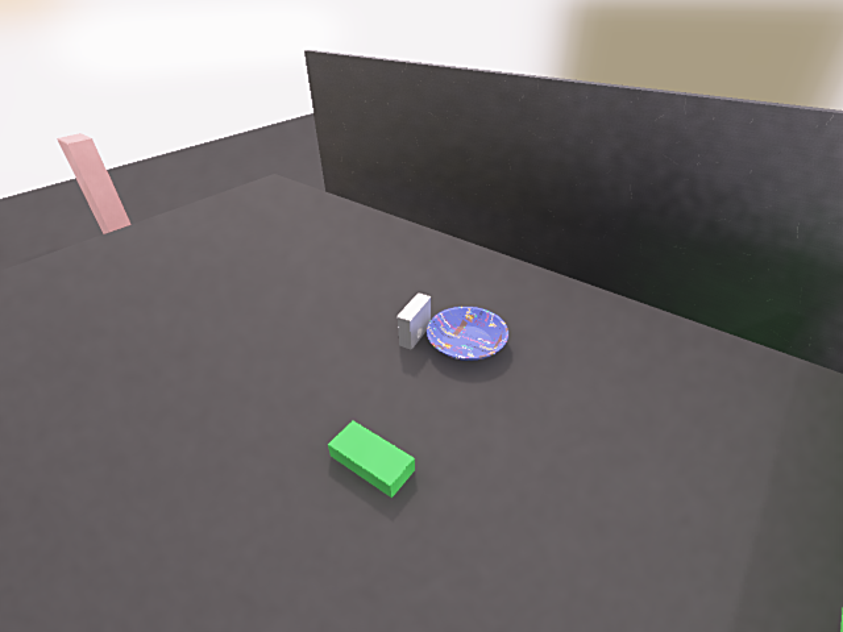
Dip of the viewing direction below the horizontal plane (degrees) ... 38
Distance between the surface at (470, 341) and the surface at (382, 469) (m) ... 0.282
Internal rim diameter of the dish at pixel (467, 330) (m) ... 0.123
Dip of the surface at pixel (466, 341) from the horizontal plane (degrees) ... 0
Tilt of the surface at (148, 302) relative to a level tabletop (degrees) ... 0
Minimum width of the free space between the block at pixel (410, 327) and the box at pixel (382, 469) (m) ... 0.179
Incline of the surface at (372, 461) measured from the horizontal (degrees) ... 0
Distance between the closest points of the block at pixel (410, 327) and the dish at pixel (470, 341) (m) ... 0.008
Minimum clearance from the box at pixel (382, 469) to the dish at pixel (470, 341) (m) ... 0.175
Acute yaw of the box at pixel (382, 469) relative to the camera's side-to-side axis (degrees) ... 36
